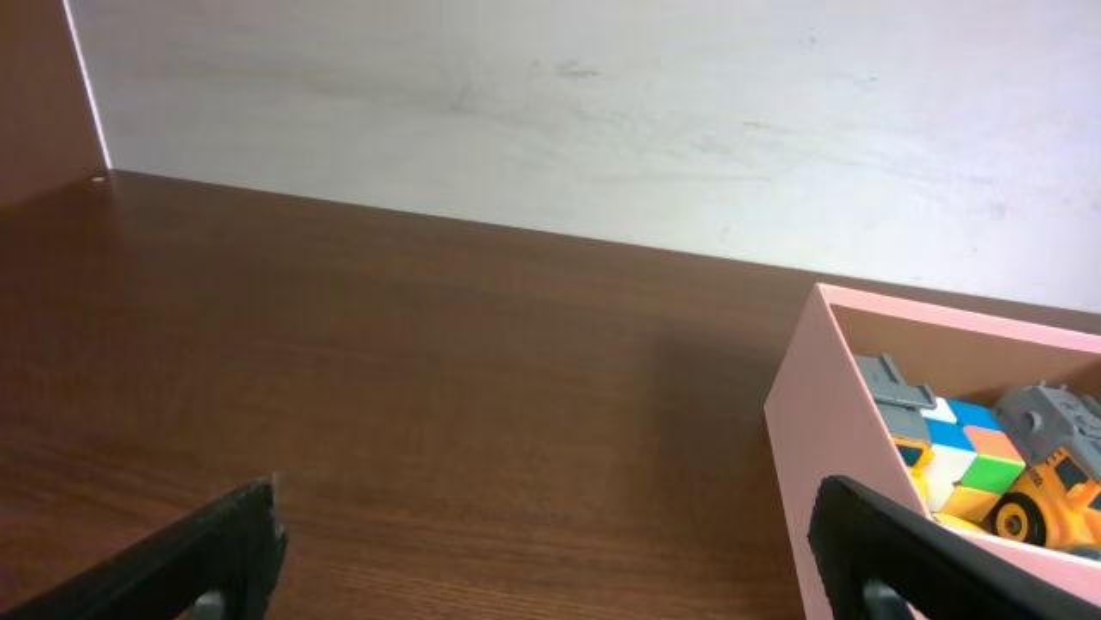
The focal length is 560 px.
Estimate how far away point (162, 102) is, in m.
0.591
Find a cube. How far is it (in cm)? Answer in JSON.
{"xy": [991, 474], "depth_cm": 30.6}
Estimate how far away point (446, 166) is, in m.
0.599
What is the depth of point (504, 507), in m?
0.300
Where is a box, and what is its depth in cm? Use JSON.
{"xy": [972, 353], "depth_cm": 34.6}
